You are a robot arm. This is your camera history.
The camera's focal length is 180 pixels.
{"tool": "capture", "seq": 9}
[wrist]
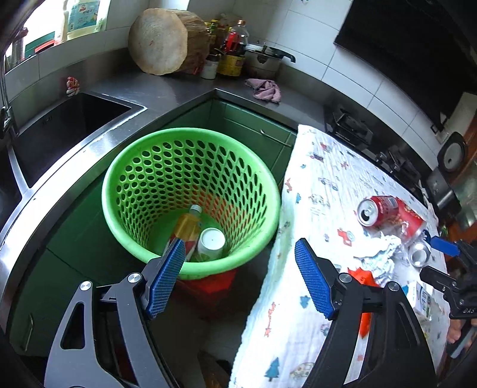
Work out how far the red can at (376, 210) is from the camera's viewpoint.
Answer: The camera is 27.2 cm from the red can at (376, 210).
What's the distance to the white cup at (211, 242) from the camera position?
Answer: The depth is 37.3 cm.
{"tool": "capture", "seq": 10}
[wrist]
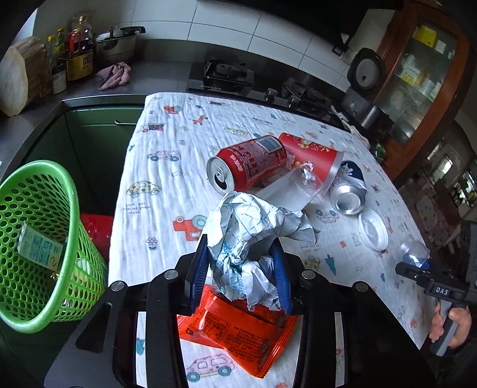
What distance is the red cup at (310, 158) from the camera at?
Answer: The red cup at (310, 158) sits about 27.9 cm away.
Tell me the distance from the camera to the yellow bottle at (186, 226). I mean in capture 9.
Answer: Roughly 40.1 cm from the viewpoint.
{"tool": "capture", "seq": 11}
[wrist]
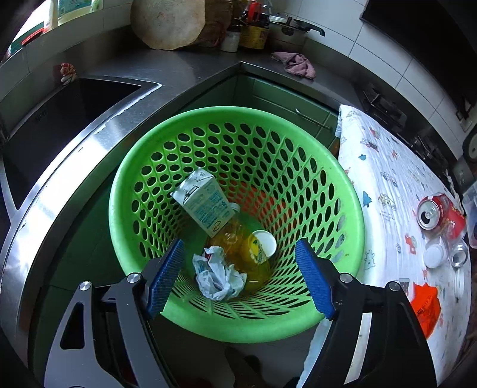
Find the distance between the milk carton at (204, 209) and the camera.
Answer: Maybe 27.8 cm.
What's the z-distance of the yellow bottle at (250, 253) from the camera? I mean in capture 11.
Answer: Roughly 29.1 cm.
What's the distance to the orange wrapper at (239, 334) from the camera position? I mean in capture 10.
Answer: That's 11.9 cm.
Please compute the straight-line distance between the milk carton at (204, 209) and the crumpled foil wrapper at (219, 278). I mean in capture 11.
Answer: roughly 10.5 cm
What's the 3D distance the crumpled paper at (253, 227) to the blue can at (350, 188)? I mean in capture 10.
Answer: They're about 24.5 cm apart.
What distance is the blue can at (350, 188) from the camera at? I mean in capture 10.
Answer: Looks like 26.6 cm.
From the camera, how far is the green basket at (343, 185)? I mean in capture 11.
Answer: Around 20.6 cm.
